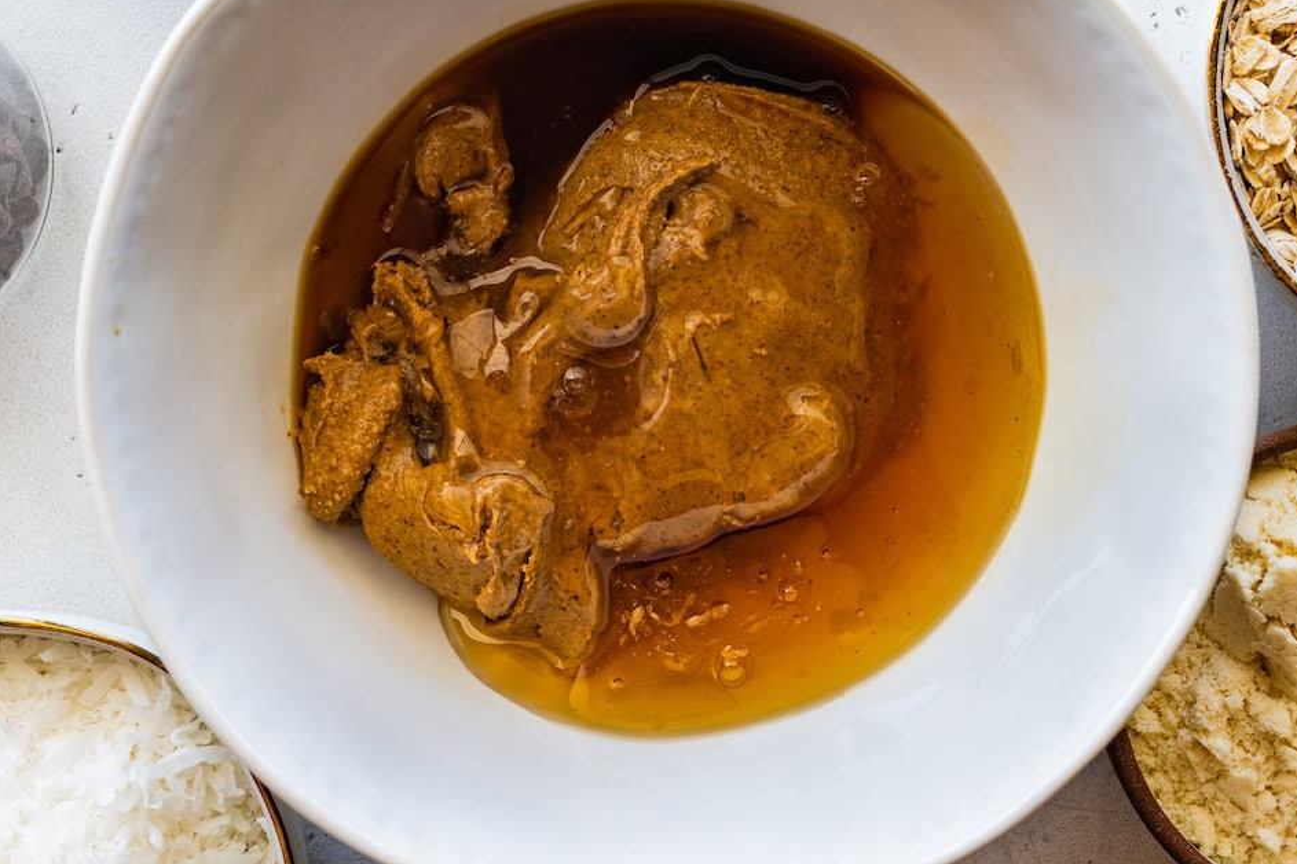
Grasp planning: width of the golden liquid (meters)? Return JSON. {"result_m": 0.148}
In the actual world, the golden liquid at (924, 343) is how far from the white dish at (374, 628) (meters)? Return JSON. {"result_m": 0.135}
What's the distance from my viewpoint to the golden liquid (meters)? Return JSON. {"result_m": 0.454}
Say the depth of the white dish at (374, 628). In meters, please. Return JSON. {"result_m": 0.422}
